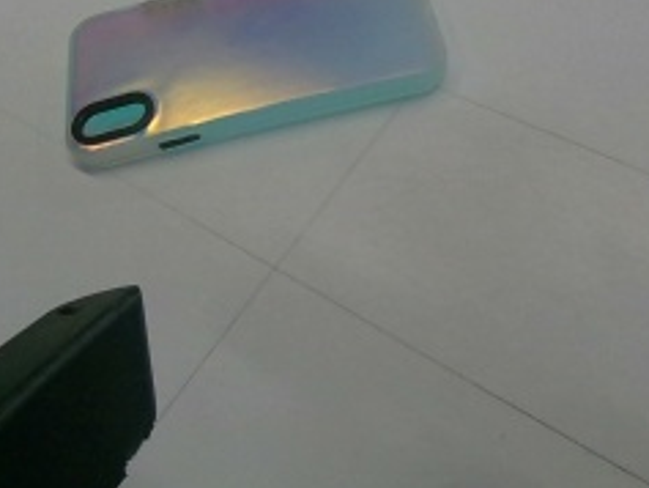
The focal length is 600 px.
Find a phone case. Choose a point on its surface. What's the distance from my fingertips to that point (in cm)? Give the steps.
Where the fingertips would meet: at (434, 311), depth: about 11.2 cm
Phone case: at (261, 50), depth: about 23.3 cm
Forward = object depth - fingertip depth = 23.3 - 11.2 = 12.1 cm
Right of the fingertips: about -5.8 cm
Down from the fingertips: about -9.5 cm
Distance = sqrt(forward^2 + right^2 + down^2) = sqrt(12.1^2 + (-5.8)^2 + (-9.5)^2) = 16.4 cm
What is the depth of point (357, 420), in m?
0.176
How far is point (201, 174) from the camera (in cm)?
22.2
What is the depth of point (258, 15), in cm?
24.1
